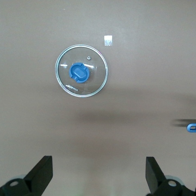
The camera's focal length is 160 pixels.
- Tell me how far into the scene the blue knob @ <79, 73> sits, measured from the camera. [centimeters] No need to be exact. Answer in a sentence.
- From where the picture was taken, the blue knob @ <79, 73> is about 48 cm away.
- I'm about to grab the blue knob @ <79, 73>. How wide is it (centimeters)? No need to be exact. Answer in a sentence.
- Width-wise, the blue knob @ <79, 73> comes in at 6 cm.
